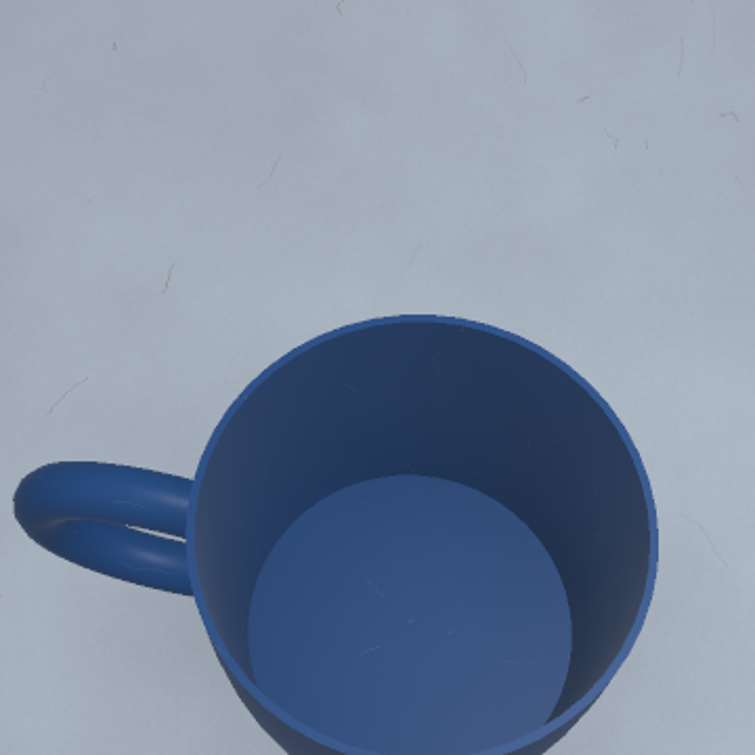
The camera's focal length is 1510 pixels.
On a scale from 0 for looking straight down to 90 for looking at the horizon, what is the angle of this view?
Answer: 24°.
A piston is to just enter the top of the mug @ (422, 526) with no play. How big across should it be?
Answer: 0.071 m.
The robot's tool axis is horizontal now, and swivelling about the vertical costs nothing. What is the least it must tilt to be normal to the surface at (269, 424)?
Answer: 1°.
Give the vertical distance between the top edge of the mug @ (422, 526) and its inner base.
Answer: 0.063 m.
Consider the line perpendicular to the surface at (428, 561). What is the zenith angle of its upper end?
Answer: 0°.
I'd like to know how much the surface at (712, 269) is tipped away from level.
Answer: 0°.
